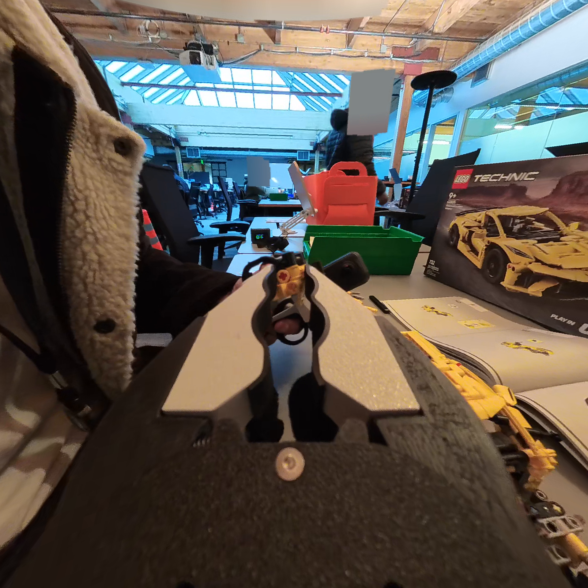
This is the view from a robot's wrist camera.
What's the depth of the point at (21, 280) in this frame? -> The depth is 180 millimeters.
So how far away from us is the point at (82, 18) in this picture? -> Somewhere near 3479 millimeters.
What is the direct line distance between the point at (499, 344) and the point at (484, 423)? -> Around 147 millimeters, point to point.
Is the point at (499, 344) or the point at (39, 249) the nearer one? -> The point at (39, 249) sits closer.
